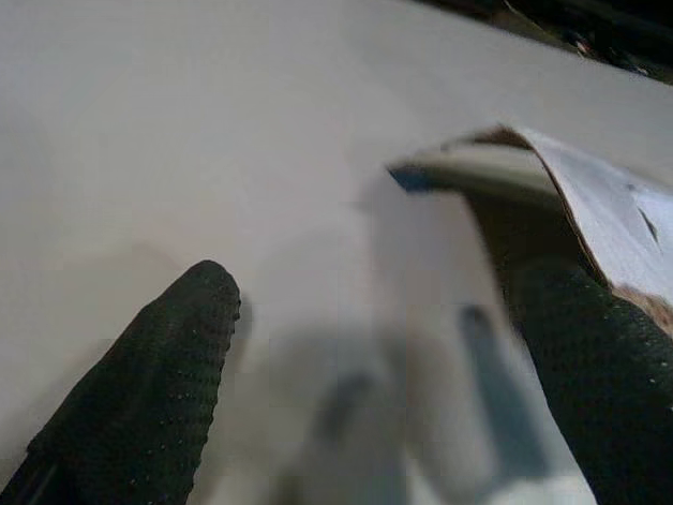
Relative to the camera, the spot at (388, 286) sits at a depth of 15.0 centimeters.
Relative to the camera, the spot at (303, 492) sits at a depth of 9.9 centimeters.
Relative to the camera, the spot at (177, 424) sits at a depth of 6.7 centimeters.
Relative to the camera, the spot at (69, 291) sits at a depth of 11.7 centimeters.
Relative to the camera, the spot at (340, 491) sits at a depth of 10.2 centimeters.
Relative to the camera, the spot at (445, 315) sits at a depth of 14.7 centimeters.
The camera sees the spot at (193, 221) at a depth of 14.6 centimeters.
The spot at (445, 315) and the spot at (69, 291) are 11.4 centimeters apart.
